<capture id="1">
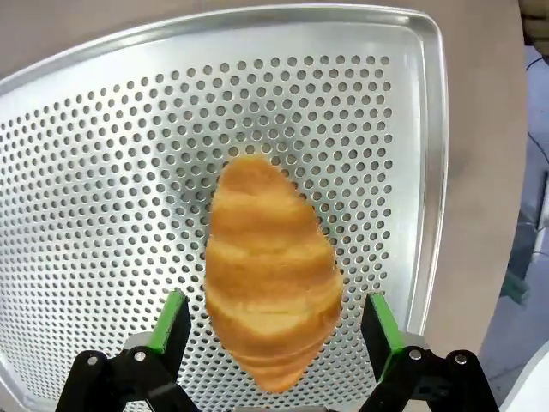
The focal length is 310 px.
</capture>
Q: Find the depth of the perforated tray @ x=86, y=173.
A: 14.8 centimetres.
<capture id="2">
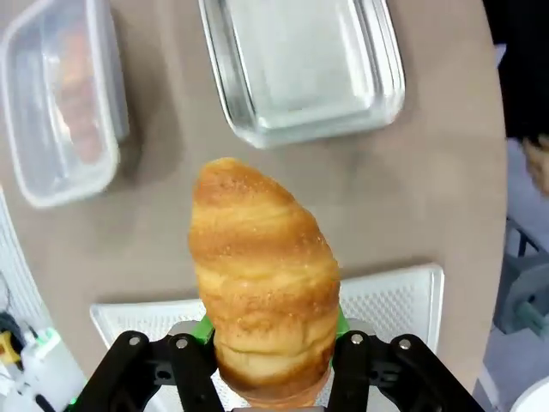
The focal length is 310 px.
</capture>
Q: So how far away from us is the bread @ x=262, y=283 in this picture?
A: 9.2 centimetres.
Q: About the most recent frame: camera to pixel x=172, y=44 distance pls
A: 24.2 centimetres.
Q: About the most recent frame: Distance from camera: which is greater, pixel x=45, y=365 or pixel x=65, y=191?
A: Pixel x=45, y=365.
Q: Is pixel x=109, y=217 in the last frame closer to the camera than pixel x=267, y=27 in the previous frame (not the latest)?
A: No.
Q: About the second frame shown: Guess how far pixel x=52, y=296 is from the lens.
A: 34.3 centimetres.
